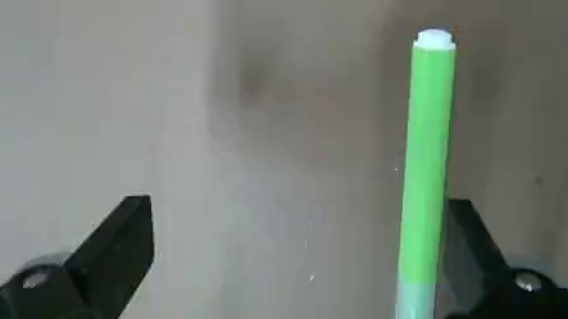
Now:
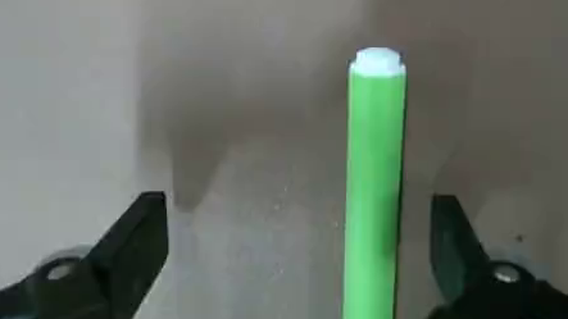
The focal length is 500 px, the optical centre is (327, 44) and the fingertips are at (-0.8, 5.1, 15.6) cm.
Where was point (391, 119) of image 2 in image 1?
[443, 88]
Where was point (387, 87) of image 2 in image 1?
[442, 59]
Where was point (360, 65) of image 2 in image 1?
[423, 42]
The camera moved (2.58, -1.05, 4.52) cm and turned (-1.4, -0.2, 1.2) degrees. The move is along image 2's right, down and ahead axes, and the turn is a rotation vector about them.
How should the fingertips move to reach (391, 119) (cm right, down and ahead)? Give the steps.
Match in image 1: (443, 88)
Lens distortion: small
With the camera's turn undone = (443, 88) rotated by (1.4, 0.2, -1.2) degrees = (445, 73)
Parallax in x = 445 - 391 = 54 px
Pixels from centre = 445 - 327 = 118 px
Depth = (focal length * move right - pixels from centre * move ahead) / parallax = (500 * 2.58 - 118 * 4.52) / 54 = (1290 - 533.36) / 54 = 756.64 / 54 = 14.0 cm
Right of the camera = (x - centre x) * depth / focal length = (391 - 327) * 14.0 / 500 = 1.8 cm
Down from the camera = (y - centre y) * depth / focal length = (119 - 44) * 14.0 / 500 = 2.1 cm
Offset = (right, down, depth) - fingertips = (1.8, 2.1, 14.0) - (-0.8, 5.1, 15.6) = (2.6, -3.0, -1.6) cm
Between the fingers? no
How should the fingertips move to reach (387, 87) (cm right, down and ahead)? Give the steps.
Match in image 1: (442, 59)
Lens distortion: small
With the camera's turn undone = (442, 59) rotated by (1.4, 0.2, -1.2) degrees = (444, 44)
Parallax in x = 444 - 387 = 57 px
Pixels from centre = 444 - 327 = 117 px
Depth = (focal length * move right - pixels from centre * move ahead) / parallax = (500 * 2.58 - 117 * 4.52) / 57 = (1290 - 528.84) / 57 = 761.16 / 57 = 13.4 cm
Right of the camera = (x - centre x) * depth / focal length = (387 - 327) * 13.4 / 500 = 1.6 cm
Down from the camera = (y - centre y) * depth / focal length = (87 - 44) * 13.4 / 500 = 1.2 cm
Offset = (right, down, depth) - fingertips = (1.6, 1.2, 13.4) - (-0.8, 5.1, 15.6) = (2.4, -3.9, -2.2) cm
Between the fingers? no
